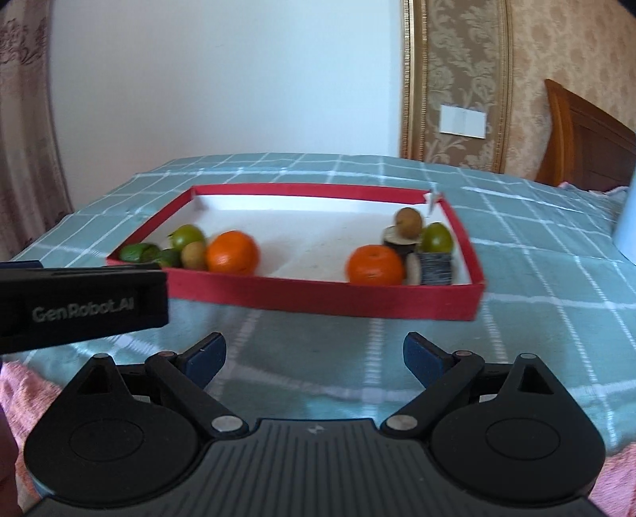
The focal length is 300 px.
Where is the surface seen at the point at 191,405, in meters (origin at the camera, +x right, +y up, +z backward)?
(-0.030, -0.033, -0.061)

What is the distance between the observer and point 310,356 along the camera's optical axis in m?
0.186

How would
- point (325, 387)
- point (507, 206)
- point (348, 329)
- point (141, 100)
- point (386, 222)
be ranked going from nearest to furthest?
1. point (325, 387)
2. point (348, 329)
3. point (386, 222)
4. point (507, 206)
5. point (141, 100)

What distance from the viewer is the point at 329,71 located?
0.764 meters

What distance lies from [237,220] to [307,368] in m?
0.225

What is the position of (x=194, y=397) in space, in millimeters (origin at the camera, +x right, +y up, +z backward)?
(-30, -33, -65)

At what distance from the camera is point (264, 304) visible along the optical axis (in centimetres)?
21.8

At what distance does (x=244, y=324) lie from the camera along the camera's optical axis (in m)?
0.210

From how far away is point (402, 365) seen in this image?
176mm

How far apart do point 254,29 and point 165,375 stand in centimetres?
96.0

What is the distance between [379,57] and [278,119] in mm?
379

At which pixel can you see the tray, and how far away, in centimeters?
[318, 294], 20.4 centimeters

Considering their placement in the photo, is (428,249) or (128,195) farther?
(128,195)

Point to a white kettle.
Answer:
(627,222)

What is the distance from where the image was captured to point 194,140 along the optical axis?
84.1 centimetres

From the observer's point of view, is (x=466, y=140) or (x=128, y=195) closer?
(x=128, y=195)

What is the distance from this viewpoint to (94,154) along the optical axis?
0.796m

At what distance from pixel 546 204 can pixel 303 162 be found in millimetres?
512

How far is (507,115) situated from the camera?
30.06 inches
